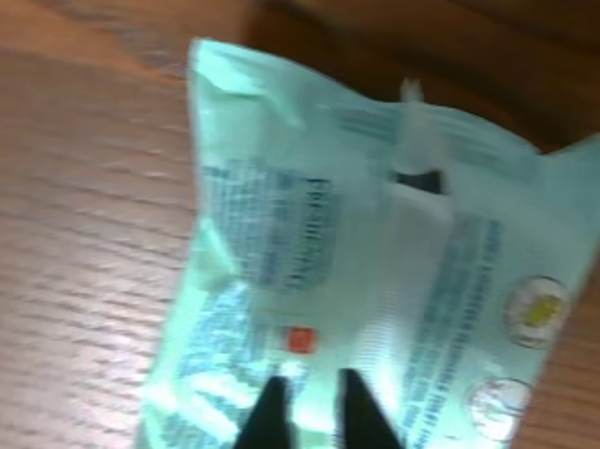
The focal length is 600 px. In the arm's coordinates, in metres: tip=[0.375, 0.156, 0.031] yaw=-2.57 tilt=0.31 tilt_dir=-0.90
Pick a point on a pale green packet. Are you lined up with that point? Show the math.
Pale green packet: at (356, 272)
Where the gripper would land: (304, 366)
Gap right in the image ≈ 0.010 m
Gap up in the image ≈ 0.020 m
Image right, in the arm's axes = (cos(yaw), sin(yaw)) = (cos(-2.57), sin(-2.57)) = (-0.841, -0.541)
Image up, in the arm's axes = (-sin(yaw), cos(yaw)) = (0.541, -0.841)
Move = gap right · image right + gap up · image up = 0.010 · (-0.841, -0.541) + 0.020 · (0.541, -0.841) = (0.002, -0.022) m
New position = tip + move = (0.375, 0.156) + (0.002, -0.022) = (0.377, 0.134) m
Length of the move = √(0.002² + (-0.022)²) = 0.022 m
Lined up (within 0.02 m)? 0.022 ≥ 0.02, so no
